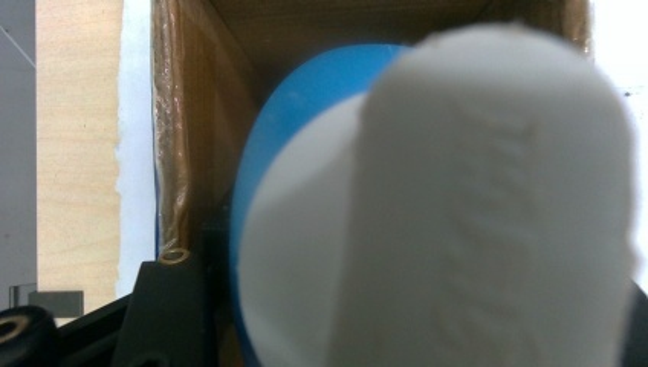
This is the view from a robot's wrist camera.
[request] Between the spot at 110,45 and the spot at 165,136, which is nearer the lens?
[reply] the spot at 165,136
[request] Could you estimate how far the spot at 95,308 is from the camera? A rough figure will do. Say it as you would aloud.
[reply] twenty-six centimetres
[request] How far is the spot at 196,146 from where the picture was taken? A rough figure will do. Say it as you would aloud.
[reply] eight centimetres
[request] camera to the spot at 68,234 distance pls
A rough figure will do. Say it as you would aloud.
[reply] twenty-six centimetres
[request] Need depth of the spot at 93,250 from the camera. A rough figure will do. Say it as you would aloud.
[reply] twenty-six centimetres
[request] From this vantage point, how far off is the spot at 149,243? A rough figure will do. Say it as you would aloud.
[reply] twenty-five centimetres
